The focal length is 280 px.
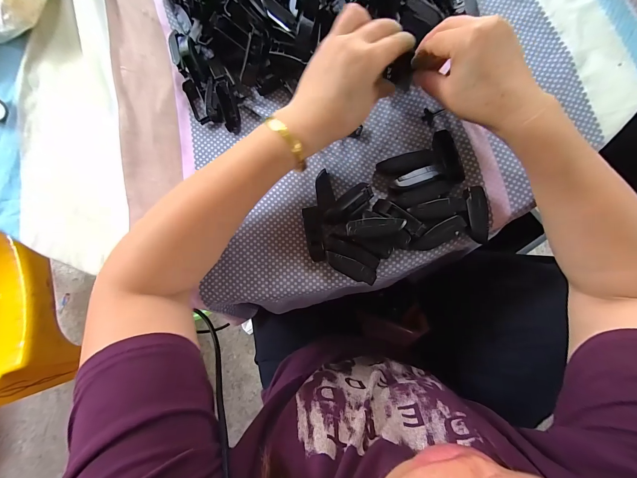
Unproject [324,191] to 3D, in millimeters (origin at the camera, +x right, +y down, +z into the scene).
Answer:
(7, -51, 298)

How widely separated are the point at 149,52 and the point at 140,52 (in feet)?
0.039

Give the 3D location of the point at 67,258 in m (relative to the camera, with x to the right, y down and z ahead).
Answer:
(-0.295, 0.023, 0.332)

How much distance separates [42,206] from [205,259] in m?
0.266

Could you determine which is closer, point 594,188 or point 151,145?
point 594,188

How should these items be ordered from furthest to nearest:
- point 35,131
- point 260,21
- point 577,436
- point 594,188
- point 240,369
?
point 240,369, point 35,131, point 260,21, point 594,188, point 577,436

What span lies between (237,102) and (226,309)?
0.812ft

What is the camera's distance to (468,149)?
0.964 ft

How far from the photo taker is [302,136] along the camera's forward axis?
9.07 inches

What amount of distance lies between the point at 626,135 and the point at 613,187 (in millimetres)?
1215

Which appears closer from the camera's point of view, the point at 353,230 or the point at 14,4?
the point at 353,230

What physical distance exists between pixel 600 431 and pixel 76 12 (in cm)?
66.4

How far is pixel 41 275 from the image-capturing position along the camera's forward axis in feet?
2.636

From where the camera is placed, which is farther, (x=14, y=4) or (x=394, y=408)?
(x=14, y=4)

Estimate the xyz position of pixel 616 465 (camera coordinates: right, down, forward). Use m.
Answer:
(0.180, 0.137, 0.170)

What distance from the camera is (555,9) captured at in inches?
11.78

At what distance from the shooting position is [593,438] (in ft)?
0.615

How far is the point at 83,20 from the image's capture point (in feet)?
1.160

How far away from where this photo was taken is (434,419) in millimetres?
251

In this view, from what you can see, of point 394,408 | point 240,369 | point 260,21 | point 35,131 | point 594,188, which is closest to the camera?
point 594,188

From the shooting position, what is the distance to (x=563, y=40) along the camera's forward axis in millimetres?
297

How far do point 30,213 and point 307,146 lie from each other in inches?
14.54

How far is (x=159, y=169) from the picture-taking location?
12.66 inches
